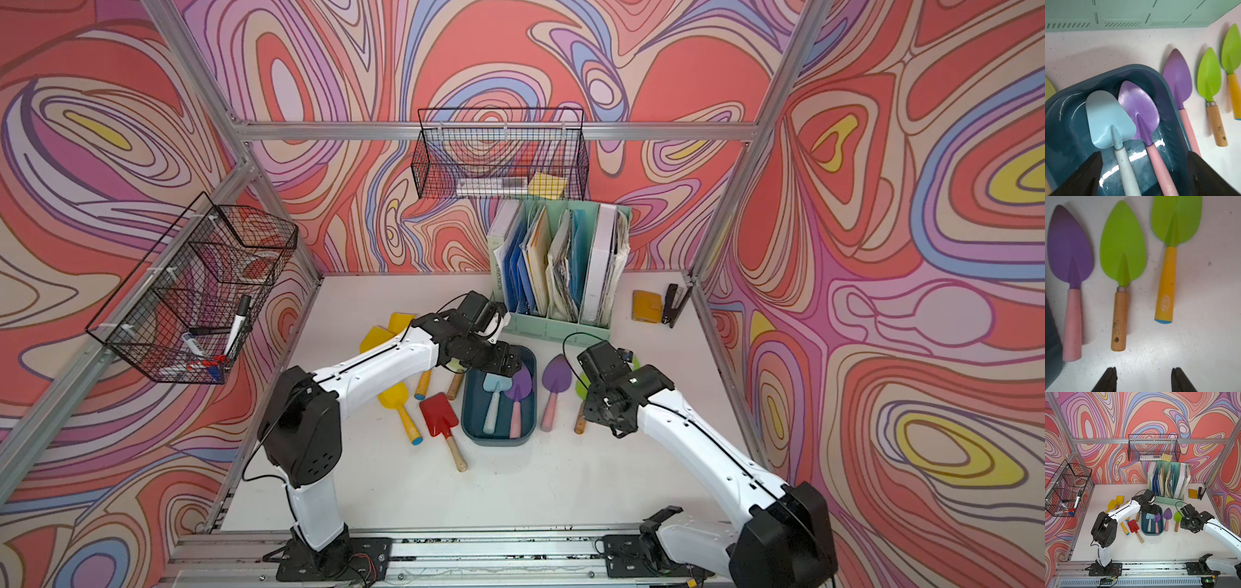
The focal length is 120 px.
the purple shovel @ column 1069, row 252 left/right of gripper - left
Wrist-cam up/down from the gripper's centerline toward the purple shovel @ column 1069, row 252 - up
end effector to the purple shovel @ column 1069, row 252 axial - 0.151 m
